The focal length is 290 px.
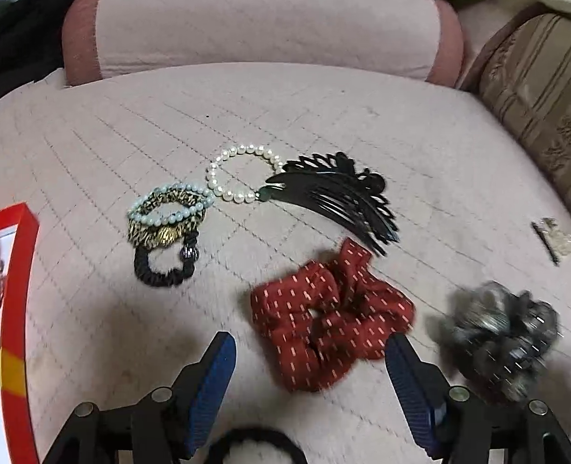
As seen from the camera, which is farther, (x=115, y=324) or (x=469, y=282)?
(x=469, y=282)

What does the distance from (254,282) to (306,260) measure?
4.1 cm

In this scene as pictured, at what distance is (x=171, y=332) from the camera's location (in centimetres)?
16.3

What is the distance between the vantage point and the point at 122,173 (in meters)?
0.232

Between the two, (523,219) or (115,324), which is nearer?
(115,324)

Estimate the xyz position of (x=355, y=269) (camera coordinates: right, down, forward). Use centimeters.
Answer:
(4.3, 2.3, 17.3)

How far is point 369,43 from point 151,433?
0.575 m

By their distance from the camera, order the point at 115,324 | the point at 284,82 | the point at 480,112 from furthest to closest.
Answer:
the point at 480,112 → the point at 284,82 → the point at 115,324

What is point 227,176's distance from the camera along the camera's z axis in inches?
9.57

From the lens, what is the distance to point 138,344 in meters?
0.154

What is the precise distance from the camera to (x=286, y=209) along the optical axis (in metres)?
0.233

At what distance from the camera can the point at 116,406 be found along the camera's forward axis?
0.128 metres

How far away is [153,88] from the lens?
0.327 meters

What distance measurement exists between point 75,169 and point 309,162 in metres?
0.232

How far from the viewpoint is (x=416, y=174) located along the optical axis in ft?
0.921

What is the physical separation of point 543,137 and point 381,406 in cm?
56.1

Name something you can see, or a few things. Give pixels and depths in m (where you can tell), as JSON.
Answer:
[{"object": "red-rimmed white tray", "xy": [17, 324]}, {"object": "pearl bracelet", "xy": [239, 177]}, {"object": "red dotted scrunchie", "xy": [330, 319], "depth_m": 0.155}, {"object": "grey-black scrunchie", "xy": [498, 333], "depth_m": 0.148}, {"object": "black band", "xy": [164, 268]}, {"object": "black comb", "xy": [342, 193], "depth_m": 0.215}]

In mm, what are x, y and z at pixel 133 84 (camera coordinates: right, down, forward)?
(-223, -219, 337)
